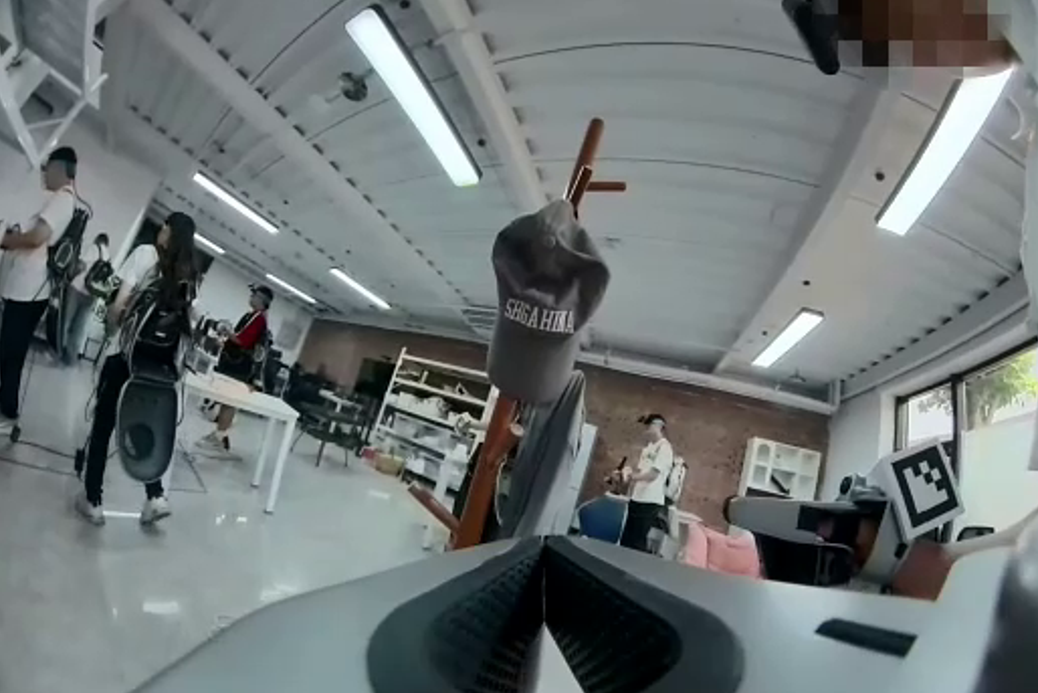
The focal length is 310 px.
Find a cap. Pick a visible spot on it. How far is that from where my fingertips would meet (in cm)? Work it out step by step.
Where the fingertips would meet: at (560, 524), depth ≈ 11.0 cm
Cap: at (550, 271), depth ≈ 35.4 cm
Forward = object depth - fingertip depth = 35.4 - 11.0 = 24.4 cm
Right of the fingertips ≈ 0.5 cm
Down from the fingertips ≈ -18.7 cm
Distance = sqrt(forward^2 + right^2 + down^2) = sqrt(24.4^2 + 0.5^2 + (-18.7)^2) = 30.7 cm
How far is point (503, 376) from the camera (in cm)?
40.9
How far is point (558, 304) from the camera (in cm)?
35.7
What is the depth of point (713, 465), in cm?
392.7
